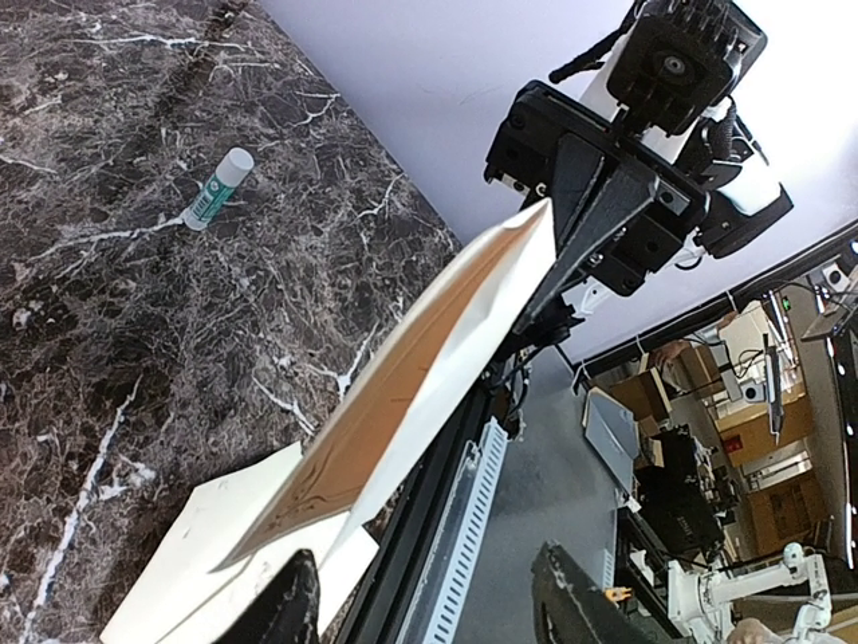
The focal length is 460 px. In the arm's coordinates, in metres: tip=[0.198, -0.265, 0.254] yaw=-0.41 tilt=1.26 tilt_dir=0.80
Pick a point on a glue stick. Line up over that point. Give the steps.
Glue stick: pixel (236, 164)
Spot straight below the gripper: (149, 580)
Error right in the image ≈ -0.049 m, after correcting for the viewing angle (in raw pixels, the point is right of the landing spot)
Error up in the image ≈ 0.285 m
Image right, in the arm's axes = (cos(yaw), sin(yaw)) = (cos(-0.41), sin(-0.41)) = (0.917, -0.399)
Image up, in the arm's axes = (-sin(yaw), cos(yaw)) = (0.399, 0.917)
Move = error right * image right + error up * image up = -0.049 * (0.917, -0.399) + 0.285 * (0.399, 0.917) = (0.069, 0.281) m
New position = tip + move = (0.198, -0.265) + (0.069, 0.281) = (0.267, 0.016) m
Length of the move = sqrt(0.069^2 + 0.281^2) = 0.289 m
Lined up before moving (within 0.02 m)? 0.289 >= 0.02, so no
